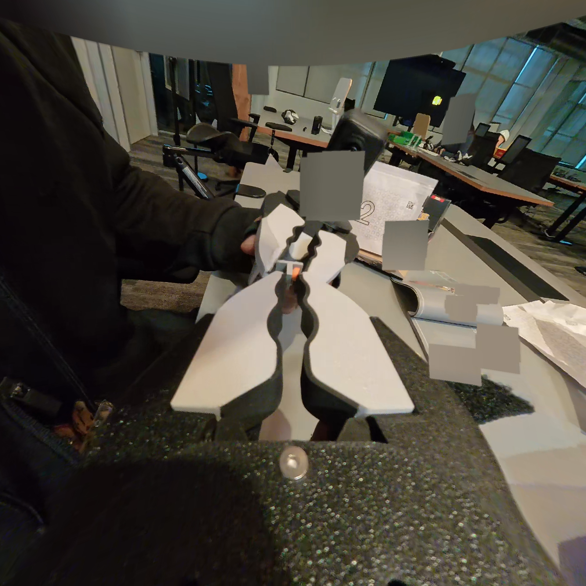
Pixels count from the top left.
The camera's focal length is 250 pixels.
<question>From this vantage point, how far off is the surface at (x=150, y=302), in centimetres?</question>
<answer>Looks like 123.8 cm.</answer>
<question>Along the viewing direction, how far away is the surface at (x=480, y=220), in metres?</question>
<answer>I'd say 3.220 m.</answer>
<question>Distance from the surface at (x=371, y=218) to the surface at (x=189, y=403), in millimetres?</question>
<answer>Around 441 mm, point to point.</answer>
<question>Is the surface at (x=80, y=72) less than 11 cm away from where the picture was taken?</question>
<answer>no</answer>
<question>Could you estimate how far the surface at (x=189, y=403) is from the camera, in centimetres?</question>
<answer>Around 6.4 cm.</answer>
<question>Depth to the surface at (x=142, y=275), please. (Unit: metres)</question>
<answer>Roughly 0.340 m.</answer>
